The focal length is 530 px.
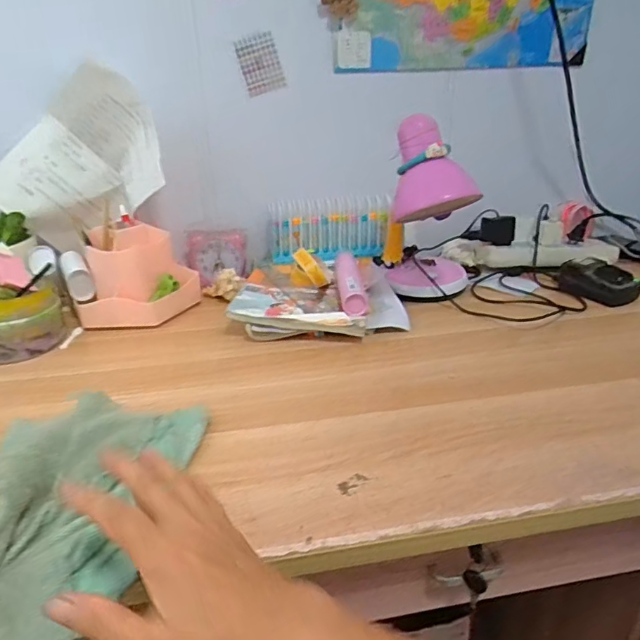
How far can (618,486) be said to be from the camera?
0.449 m

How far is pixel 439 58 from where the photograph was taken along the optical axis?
83.3 centimetres

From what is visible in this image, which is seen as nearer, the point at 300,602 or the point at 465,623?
the point at 300,602

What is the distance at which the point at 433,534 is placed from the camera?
415 mm

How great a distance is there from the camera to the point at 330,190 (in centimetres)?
87.3

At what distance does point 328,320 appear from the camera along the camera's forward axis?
685mm

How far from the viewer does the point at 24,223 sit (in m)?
0.776

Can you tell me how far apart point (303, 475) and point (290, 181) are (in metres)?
0.544

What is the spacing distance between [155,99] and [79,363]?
0.420m

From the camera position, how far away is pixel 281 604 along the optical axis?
0.292 meters

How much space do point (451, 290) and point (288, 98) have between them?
397mm

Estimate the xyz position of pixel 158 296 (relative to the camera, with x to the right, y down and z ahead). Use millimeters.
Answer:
(-230, -34, 755)

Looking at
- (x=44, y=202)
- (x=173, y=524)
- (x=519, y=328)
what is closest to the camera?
(x=173, y=524)

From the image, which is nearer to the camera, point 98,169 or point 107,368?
point 107,368

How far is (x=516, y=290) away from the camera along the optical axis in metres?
0.817

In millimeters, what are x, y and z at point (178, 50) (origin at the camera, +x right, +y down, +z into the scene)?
(-208, -394, 776)

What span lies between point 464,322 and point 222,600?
1.804 ft

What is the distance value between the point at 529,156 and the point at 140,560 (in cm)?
97.3

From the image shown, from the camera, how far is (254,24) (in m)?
0.781

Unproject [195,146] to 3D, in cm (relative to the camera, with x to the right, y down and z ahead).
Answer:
(-19.6, -27.2, 82.9)

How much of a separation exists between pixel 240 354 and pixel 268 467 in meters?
0.230

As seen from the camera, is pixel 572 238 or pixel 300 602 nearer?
pixel 300 602

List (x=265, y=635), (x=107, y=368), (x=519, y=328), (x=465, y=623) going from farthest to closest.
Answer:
(x=465, y=623) → (x=519, y=328) → (x=107, y=368) → (x=265, y=635)
